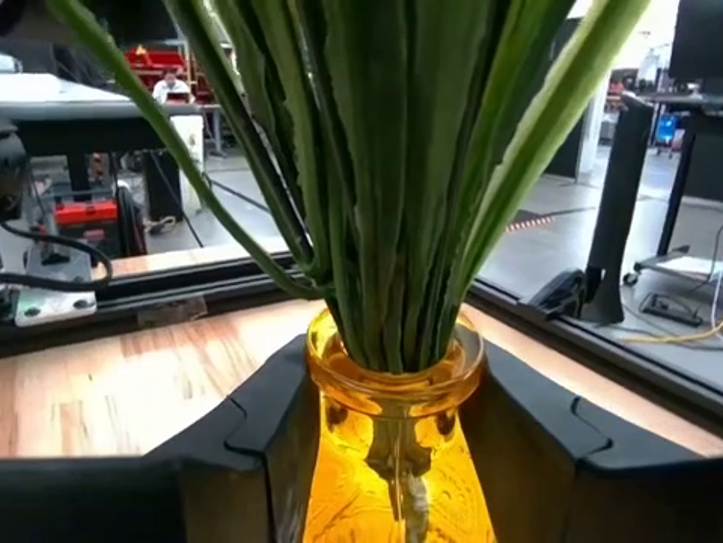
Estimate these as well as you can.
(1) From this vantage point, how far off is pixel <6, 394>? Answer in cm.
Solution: About 28.0 cm
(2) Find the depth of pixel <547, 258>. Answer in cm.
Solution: About 308.3 cm
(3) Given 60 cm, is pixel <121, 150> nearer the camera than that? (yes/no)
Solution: No
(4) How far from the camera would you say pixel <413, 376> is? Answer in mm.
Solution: About 82 mm
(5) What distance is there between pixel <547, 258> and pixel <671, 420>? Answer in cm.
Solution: About 297.0 cm
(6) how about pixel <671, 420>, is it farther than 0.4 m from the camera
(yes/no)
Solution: No
